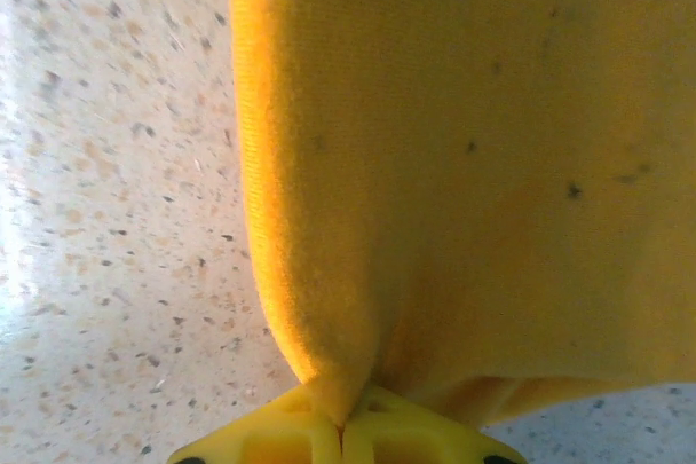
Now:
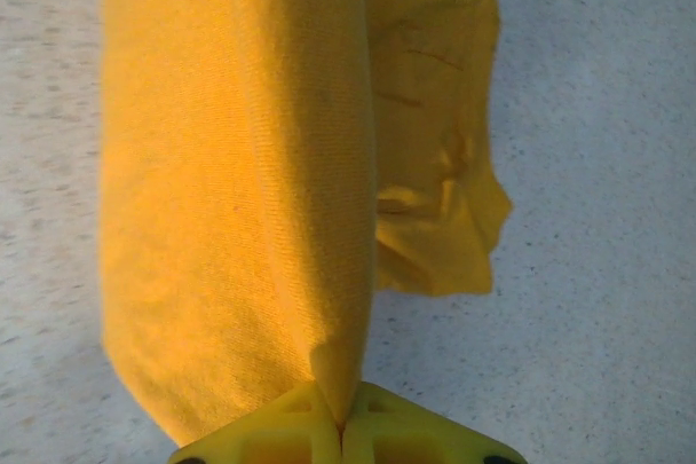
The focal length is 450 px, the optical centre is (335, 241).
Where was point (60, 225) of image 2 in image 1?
[98, 94]
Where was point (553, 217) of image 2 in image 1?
out of view
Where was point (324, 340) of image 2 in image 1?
moved
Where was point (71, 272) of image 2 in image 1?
[110, 200]
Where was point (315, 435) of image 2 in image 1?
on the gripper
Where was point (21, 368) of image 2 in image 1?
out of view
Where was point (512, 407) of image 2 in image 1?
out of view
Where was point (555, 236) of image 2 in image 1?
out of view
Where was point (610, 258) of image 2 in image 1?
out of view
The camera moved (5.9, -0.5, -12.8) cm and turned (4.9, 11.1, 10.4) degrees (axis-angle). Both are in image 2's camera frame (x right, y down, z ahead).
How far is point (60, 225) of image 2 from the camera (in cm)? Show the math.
Same point in image 1: (98, 94)
Lens distortion: small
Without the rotation = (98, 94) rotated by (-4.9, -11.1, -10.4) degrees = (-44, 177)
Disparity in x = -44 - 60 = -104 px
Pixels from centre = -44 - 335 = -379 px
Depth = (focal length * move right - pixels from centre * move ahead) / disparity = (450 * 5.9 - (-379) * (-12.8)) / (-104) = (2655 - 4851.2) / (-104) = -2196.2 / (-104) = 21.1 cm
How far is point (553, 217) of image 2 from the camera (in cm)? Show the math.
Same point in image 1: out of view, so can't triangulate
Depth: about 36.2 cm
